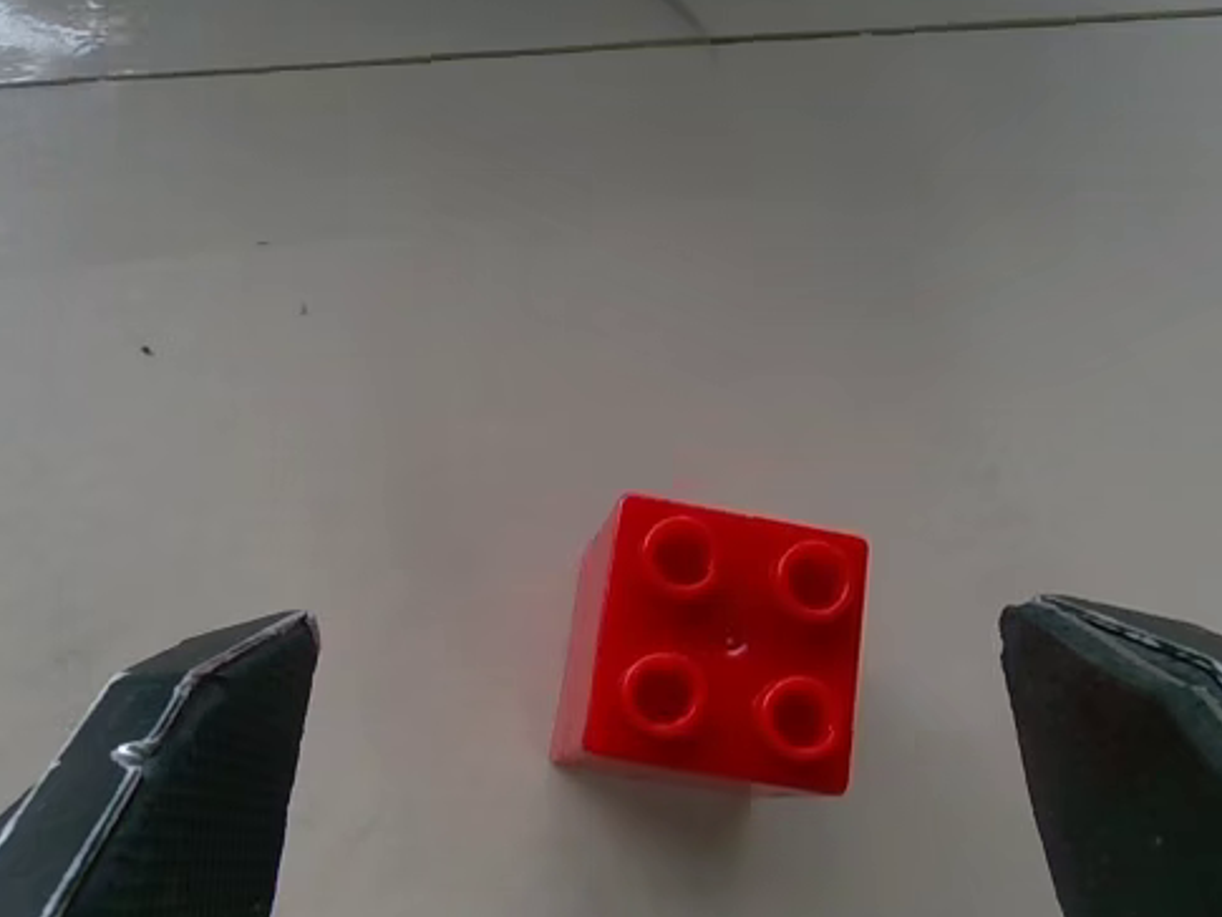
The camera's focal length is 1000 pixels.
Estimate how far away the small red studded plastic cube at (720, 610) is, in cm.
11.5
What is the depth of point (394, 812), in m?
0.131
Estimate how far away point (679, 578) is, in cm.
11.5
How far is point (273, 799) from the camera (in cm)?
8.9
